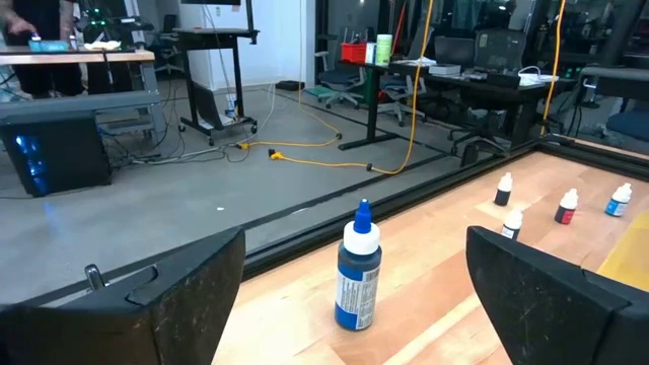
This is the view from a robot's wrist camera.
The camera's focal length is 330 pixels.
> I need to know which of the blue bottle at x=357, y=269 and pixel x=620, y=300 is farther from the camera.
The blue bottle at x=357, y=269
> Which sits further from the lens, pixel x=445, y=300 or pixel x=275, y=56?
Pixel x=275, y=56
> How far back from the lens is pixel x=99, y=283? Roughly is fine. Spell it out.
Two hundred eighty millimetres
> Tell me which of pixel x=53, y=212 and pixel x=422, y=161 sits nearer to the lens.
Pixel x=53, y=212
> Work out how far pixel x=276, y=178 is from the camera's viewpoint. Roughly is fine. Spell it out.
Two thousand three hundred seventy-three millimetres
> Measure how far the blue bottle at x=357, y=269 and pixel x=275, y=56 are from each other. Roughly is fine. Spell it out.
Four thousand seven hundred forty-two millimetres
